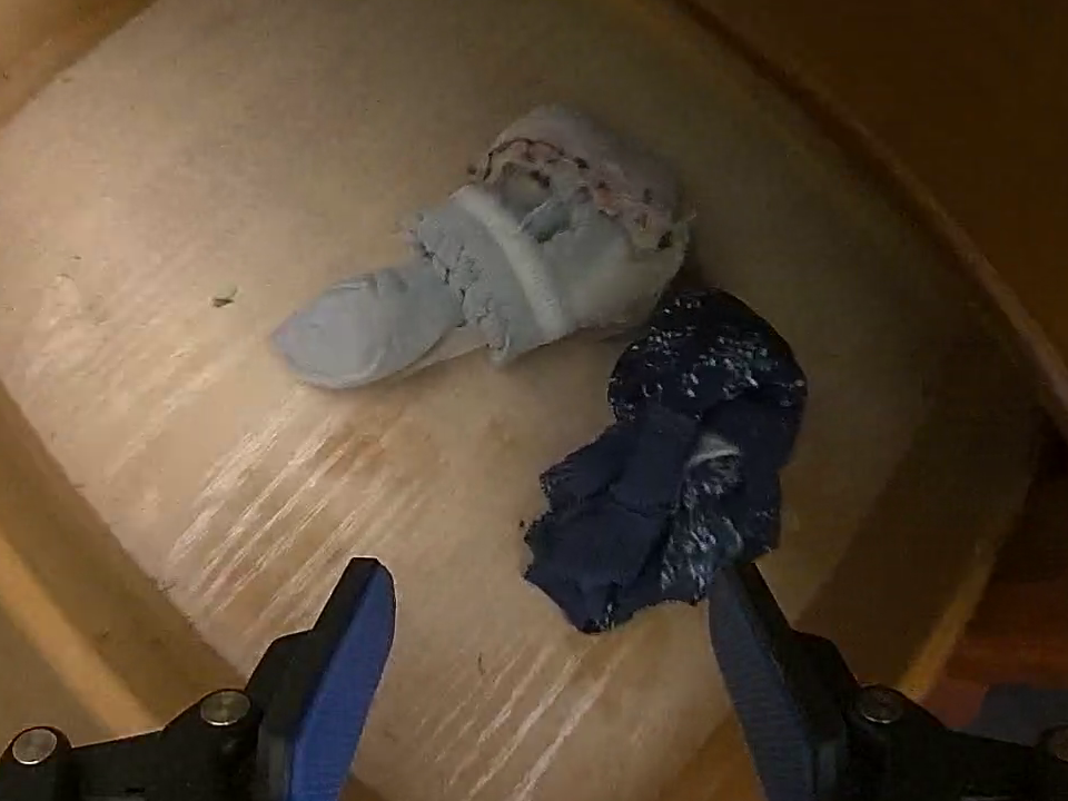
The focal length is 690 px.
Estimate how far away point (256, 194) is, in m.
0.205
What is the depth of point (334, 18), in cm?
22.4
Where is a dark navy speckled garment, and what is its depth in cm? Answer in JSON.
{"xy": [675, 496], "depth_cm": 16.8}
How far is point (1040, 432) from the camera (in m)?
0.173
